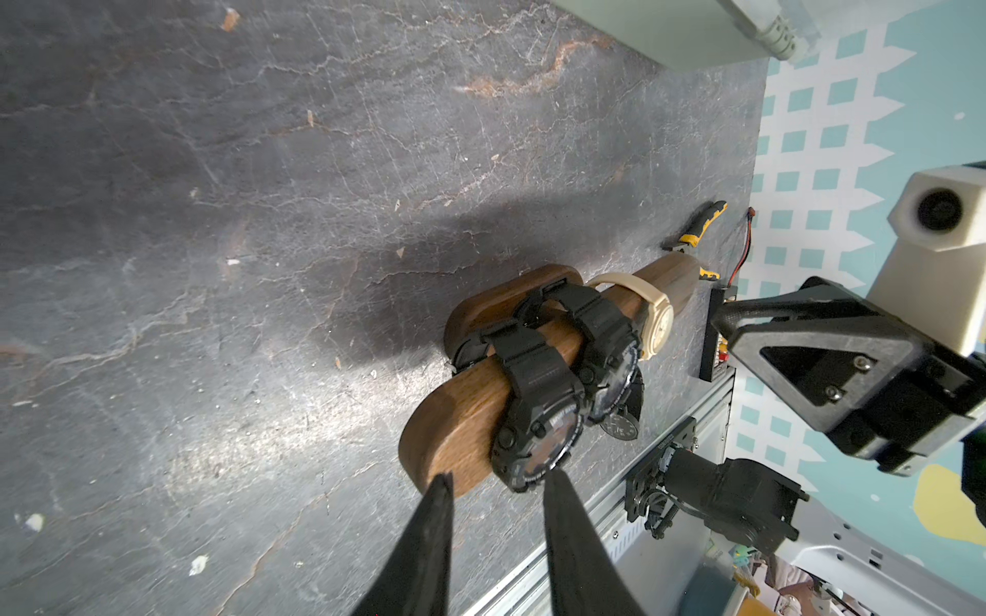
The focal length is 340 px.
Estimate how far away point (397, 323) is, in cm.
20.3
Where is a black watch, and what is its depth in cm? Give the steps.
Position in the image: (604, 366)
Opposite edges: (549, 284), (626, 395)
Span in pixels = sqrt((626 - 549)^2 + (395 - 284)^2) = 135 px
True span: about 7.1 cm
Depth = focal length * true span / span in pixels = 340 * 7.1 / 135 = 17.9 cm
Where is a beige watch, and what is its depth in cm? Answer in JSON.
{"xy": [655, 332], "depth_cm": 21.6}
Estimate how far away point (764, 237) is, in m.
0.629
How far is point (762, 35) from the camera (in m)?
0.221
